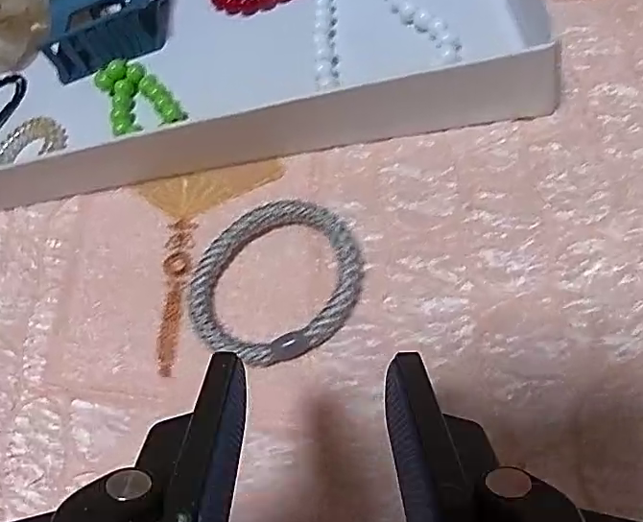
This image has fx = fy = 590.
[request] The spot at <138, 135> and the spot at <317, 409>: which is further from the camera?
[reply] spot at <138, 135>
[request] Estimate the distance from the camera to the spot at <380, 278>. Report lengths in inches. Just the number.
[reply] 7.5
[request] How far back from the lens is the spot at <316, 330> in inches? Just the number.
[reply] 7.1
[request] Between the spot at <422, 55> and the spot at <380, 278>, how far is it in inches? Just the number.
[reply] 4.1
